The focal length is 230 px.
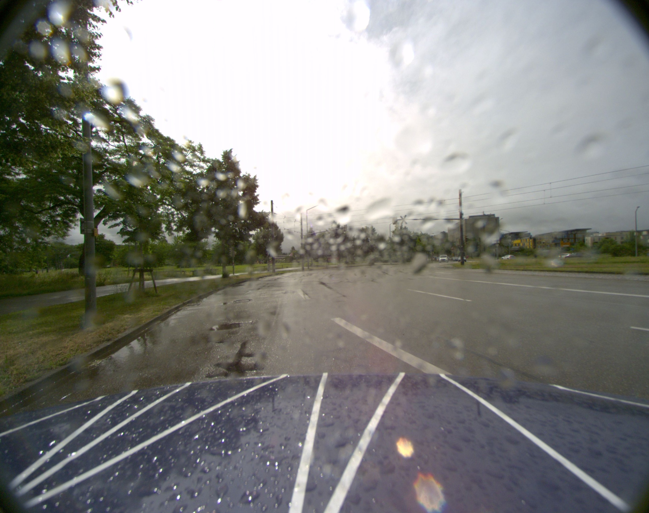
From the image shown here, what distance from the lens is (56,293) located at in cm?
1257

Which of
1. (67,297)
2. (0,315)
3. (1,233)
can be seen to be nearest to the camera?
(0,315)

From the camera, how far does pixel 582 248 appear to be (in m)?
59.5

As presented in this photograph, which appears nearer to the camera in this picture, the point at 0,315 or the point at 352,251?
the point at 0,315

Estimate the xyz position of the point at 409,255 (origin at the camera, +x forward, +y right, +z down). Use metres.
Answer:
(73.27, 26.73, -1.11)

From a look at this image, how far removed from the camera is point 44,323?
6424mm

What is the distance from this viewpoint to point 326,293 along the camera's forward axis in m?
10.6

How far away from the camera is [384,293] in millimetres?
9622

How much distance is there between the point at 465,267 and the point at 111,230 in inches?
1019

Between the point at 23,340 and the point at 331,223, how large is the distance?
4265 centimetres

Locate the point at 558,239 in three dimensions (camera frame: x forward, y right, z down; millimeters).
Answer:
(57503, 58824, -4983)

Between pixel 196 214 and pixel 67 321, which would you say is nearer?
pixel 67 321

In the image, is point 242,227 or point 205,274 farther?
point 205,274

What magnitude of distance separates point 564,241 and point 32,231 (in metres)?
93.4

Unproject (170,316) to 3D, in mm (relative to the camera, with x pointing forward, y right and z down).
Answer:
(7222, -4912, 1813)

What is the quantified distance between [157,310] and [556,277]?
59.9 ft

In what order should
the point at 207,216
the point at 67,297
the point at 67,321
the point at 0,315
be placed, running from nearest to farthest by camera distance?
the point at 67,321 → the point at 0,315 → the point at 67,297 → the point at 207,216

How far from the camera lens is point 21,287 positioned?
12.6 metres

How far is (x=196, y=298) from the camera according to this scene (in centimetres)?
1024

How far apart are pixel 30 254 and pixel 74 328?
2553cm

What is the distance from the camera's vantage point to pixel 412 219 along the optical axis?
28176mm

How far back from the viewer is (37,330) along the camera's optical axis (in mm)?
5853

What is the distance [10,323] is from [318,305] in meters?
8.87
